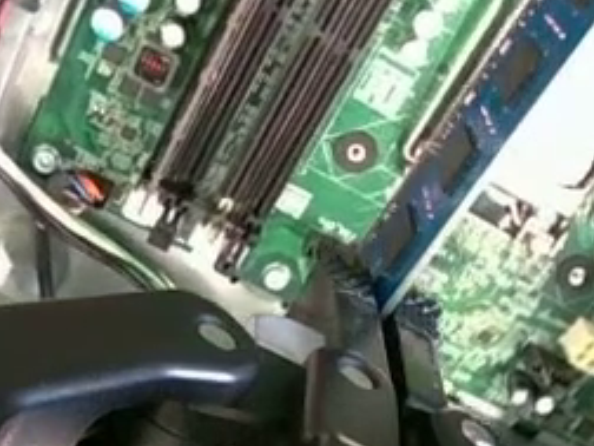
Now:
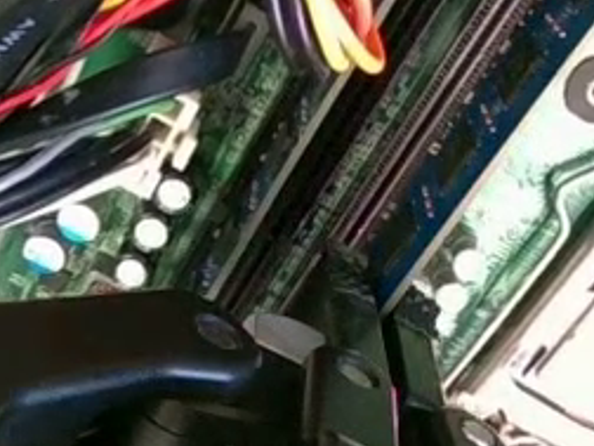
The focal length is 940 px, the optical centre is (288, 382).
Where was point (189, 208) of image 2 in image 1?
out of view
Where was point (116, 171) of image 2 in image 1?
out of view
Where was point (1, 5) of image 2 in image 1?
out of view
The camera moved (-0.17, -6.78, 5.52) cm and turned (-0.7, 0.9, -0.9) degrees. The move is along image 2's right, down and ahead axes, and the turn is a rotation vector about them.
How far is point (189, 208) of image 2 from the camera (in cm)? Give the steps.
Match in image 1: out of view, so can't triangulate
Estimated depth ≈ 16.7 cm
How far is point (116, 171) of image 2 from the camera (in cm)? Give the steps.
Match in image 1: out of view, so can't triangulate
Estimated depth ≈ 13.5 cm
